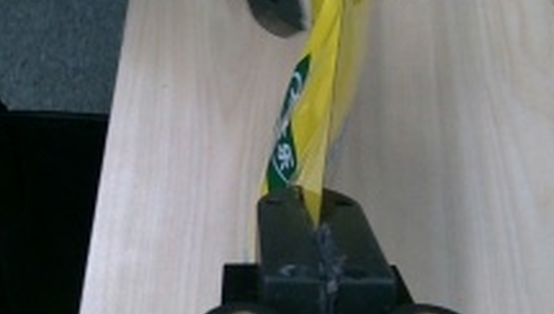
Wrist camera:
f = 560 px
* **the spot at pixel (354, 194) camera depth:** 30.7 centimeters.
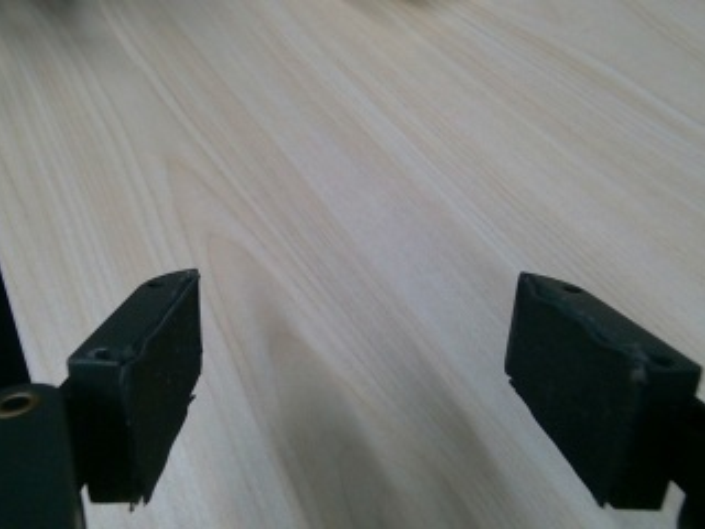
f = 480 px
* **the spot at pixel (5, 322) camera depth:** 25.0 centimeters.
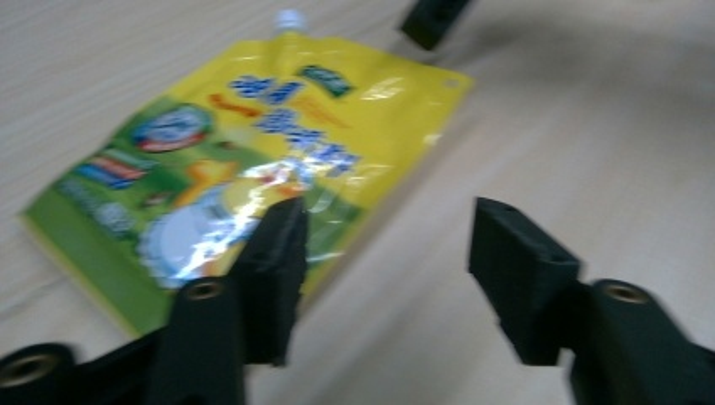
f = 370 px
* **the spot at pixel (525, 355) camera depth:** 7.8 centimeters.
